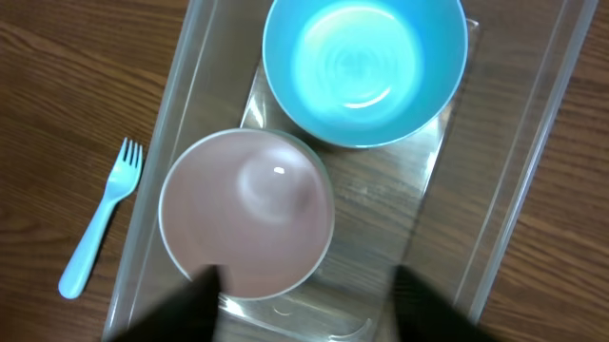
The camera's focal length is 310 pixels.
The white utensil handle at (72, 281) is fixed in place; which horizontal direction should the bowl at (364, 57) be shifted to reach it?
left

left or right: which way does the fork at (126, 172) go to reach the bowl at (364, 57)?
right

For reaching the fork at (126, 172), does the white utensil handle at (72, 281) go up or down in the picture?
up

